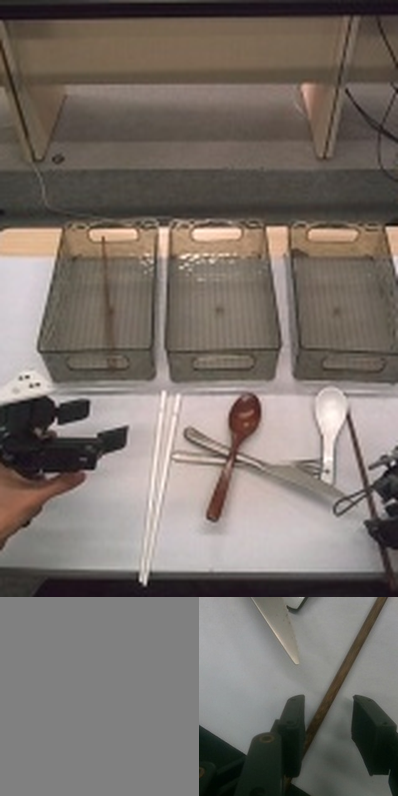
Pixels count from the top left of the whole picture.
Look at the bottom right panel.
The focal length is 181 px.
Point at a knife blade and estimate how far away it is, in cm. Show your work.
Pixel: (279, 625)
Opposite edges: (272, 631), (290, 620)
Apparent span = √((290 − 272)² + (631 − 620)²) = 21 px
Real span ≈ 1.1 cm
Depth = focal length × real span ÷ apparent span = 181 × 1.1 ÷ 21 = 9.5 cm
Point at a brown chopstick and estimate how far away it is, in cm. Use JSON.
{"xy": [343, 669], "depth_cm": 11.4}
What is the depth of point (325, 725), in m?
0.116
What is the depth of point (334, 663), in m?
0.115
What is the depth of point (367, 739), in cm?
7.6
